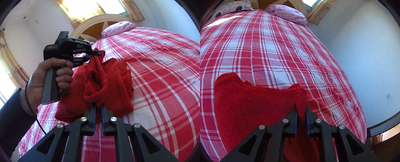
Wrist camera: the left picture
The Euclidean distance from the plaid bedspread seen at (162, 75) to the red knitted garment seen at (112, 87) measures 0.132 m.
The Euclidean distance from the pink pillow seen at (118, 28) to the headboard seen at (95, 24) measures 0.620 m.
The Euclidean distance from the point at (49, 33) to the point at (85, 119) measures 2.226 m.
